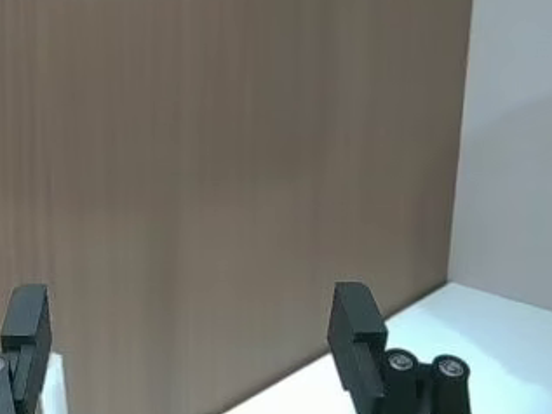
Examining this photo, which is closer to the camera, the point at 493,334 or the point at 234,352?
the point at 234,352

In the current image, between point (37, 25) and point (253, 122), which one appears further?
point (253, 122)

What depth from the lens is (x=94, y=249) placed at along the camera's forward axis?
40.5 centimetres

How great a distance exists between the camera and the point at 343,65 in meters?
0.584

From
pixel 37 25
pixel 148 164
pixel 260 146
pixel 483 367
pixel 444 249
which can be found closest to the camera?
pixel 37 25

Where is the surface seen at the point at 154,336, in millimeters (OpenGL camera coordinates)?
(-83, -88, -467)

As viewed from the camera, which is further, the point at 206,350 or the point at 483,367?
the point at 483,367

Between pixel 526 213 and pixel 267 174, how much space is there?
368mm

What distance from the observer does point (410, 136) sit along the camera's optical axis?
0.713 m

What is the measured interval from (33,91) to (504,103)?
54.8cm

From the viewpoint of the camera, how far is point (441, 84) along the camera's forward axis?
74.1 cm

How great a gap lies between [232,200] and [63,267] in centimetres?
15.2

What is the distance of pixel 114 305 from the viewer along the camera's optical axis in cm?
42.8

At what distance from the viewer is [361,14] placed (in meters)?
0.585

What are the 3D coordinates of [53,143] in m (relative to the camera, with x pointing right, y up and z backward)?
(-0.123, 0.035, -0.367)

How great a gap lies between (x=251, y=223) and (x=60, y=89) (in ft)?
0.686

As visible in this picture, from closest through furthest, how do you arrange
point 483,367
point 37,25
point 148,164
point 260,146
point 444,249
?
point 37,25, point 148,164, point 260,146, point 483,367, point 444,249

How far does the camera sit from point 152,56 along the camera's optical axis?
16.21 inches

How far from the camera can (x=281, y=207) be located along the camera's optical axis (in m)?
0.558

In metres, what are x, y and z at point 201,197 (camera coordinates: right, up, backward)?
(-0.052, 0.007, -0.475)

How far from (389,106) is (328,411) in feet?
0.915

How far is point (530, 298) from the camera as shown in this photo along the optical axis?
809mm

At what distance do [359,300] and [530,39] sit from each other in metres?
0.625
